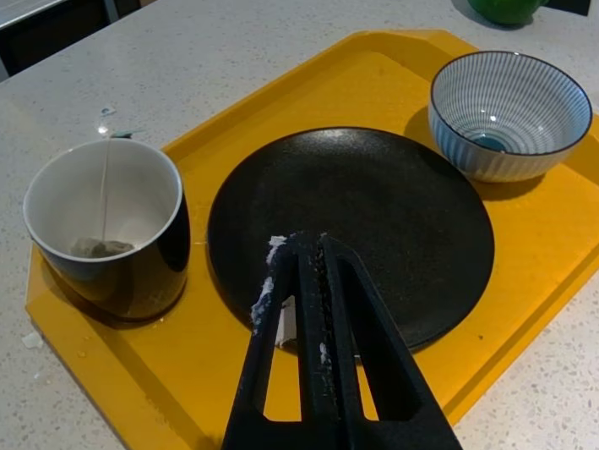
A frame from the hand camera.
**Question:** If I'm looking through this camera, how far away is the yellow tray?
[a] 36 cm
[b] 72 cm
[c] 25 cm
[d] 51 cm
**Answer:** a

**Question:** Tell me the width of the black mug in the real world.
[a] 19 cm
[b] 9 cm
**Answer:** b

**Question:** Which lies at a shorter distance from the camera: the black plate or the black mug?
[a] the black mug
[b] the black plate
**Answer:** a

